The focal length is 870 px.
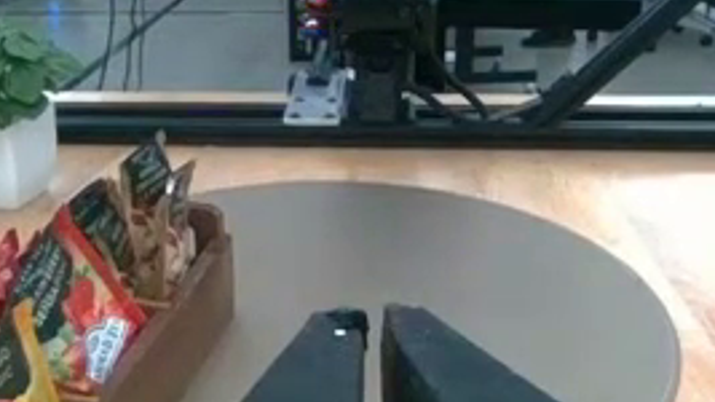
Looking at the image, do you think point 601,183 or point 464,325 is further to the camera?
point 601,183

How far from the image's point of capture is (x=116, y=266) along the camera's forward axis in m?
0.40

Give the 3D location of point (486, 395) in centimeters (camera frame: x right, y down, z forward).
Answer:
(1.1, 1.7, 7.9)

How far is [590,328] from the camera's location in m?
0.48

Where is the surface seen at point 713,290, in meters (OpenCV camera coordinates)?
(0.205, 0.052, 0.524)

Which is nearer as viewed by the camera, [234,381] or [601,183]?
[234,381]

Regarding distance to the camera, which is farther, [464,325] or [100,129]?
[100,129]

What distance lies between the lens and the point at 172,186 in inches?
16.82

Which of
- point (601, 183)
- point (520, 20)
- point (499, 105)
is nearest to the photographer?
point (601, 183)

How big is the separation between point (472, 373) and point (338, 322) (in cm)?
2.0

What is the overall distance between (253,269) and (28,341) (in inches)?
9.08

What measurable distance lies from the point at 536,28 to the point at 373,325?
31.11 inches

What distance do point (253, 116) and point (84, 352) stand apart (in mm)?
478

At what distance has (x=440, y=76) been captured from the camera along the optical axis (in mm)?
790

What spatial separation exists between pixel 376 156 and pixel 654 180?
0.22 meters

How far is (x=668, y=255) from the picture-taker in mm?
566

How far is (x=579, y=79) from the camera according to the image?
742 mm

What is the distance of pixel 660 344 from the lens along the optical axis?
0.47m

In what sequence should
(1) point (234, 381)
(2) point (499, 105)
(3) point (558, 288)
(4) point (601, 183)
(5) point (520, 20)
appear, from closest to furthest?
(1) point (234, 381) < (3) point (558, 288) < (4) point (601, 183) < (2) point (499, 105) < (5) point (520, 20)

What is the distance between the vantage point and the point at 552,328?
0.48 m

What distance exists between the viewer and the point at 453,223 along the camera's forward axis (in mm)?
605

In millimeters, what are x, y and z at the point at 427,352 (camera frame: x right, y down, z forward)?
(7, 15, 90)

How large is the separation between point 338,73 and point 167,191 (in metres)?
0.46
